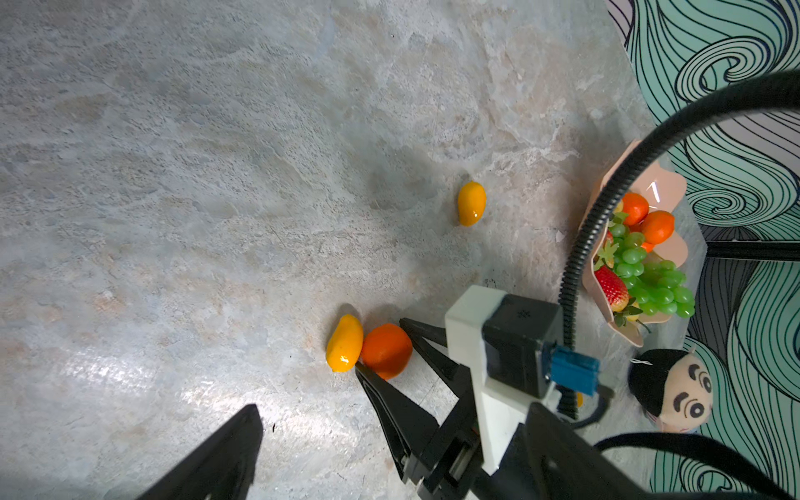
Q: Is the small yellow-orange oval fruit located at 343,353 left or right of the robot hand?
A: left
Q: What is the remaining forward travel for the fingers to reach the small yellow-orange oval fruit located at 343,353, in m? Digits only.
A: 0.093
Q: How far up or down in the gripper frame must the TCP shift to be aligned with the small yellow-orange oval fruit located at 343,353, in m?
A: down 0.066
